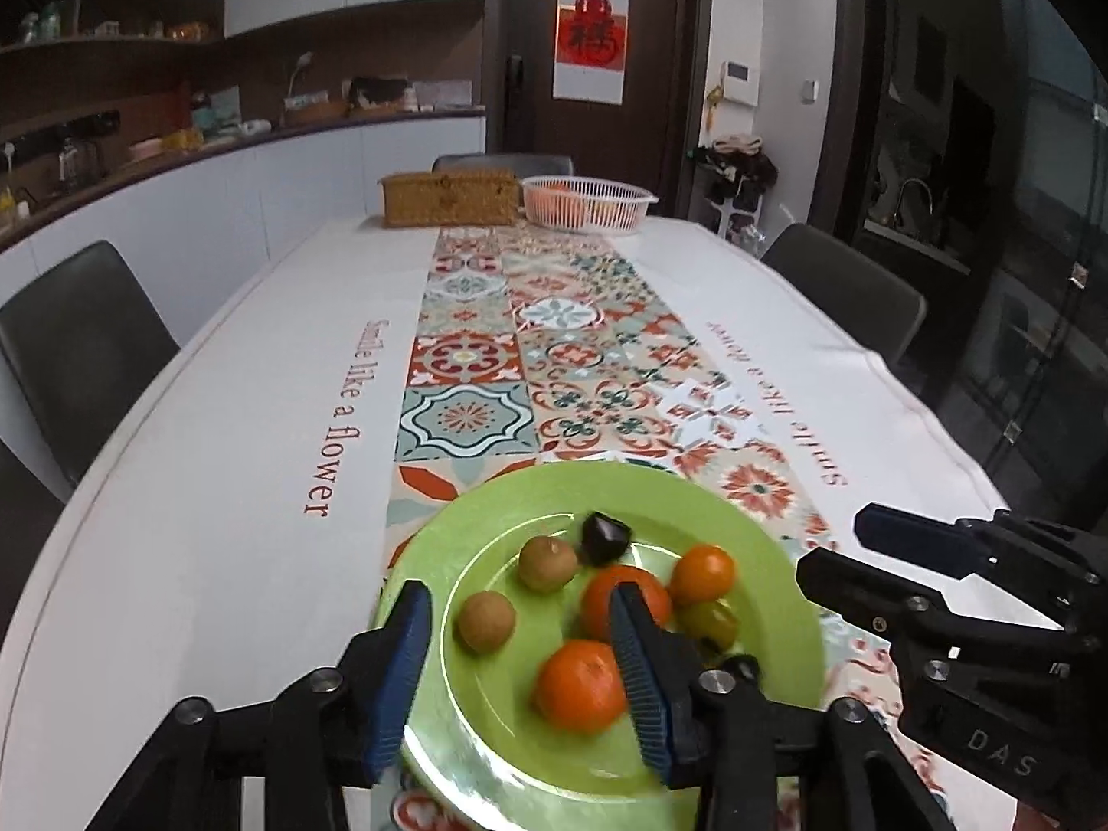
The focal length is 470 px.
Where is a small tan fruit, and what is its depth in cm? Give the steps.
Pixel: (548, 562)
Edges: (532, 589), (561, 539)
Size in pixels = √((561 − 532)² + (589 − 539)²) = 58 px
Physical size ≈ 2.9 cm
Depth = focal length × physical size ÷ size in pixels = 470 × 2.9 ÷ 58 = 23.5 cm
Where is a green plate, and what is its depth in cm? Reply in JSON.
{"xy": [557, 797], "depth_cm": 15.3}
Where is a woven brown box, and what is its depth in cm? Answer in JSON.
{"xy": [450, 196], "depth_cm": 75.1}
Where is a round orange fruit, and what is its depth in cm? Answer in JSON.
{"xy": [578, 690], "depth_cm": 16.6}
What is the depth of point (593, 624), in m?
0.20
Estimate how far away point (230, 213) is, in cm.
120.0
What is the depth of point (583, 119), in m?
1.73
